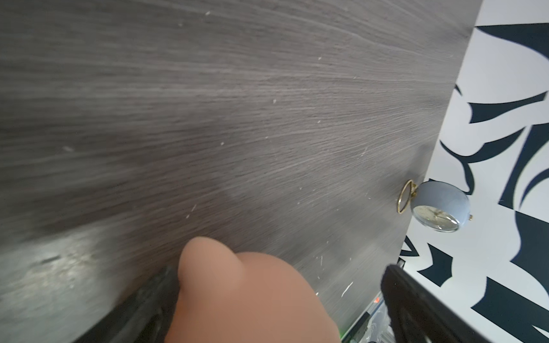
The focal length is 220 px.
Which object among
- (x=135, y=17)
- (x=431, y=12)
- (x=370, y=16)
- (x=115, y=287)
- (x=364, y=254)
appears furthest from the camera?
(x=364, y=254)

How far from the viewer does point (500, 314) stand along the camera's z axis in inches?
20.61

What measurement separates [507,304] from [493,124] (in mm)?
390

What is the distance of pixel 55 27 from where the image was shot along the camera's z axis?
0.071m

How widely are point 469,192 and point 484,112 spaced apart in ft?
0.580

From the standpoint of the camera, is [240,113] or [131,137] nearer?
[131,137]

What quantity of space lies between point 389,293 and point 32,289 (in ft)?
0.493

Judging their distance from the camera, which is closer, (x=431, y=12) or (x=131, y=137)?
(x=131, y=137)

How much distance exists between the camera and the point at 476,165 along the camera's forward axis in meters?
0.493

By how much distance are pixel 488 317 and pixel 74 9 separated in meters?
0.848

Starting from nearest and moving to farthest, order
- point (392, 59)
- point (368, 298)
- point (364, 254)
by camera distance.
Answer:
point (392, 59), point (364, 254), point (368, 298)

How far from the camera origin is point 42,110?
0.077 meters

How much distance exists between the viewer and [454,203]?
368mm

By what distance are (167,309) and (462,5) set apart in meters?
0.504

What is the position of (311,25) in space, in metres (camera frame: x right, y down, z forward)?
(0.025, -0.093, 0.141)

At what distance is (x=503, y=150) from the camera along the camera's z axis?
45.2 centimetres

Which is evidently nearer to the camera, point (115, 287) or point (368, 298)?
point (115, 287)

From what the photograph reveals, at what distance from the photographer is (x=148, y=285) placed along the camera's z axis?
83 mm

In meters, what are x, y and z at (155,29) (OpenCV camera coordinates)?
(-0.051, -0.057, 0.088)

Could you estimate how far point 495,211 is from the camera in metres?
0.486

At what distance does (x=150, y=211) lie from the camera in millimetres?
115

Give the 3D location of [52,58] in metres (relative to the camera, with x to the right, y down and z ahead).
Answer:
(-0.078, -0.037, 0.074)

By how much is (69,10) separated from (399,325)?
16.2cm
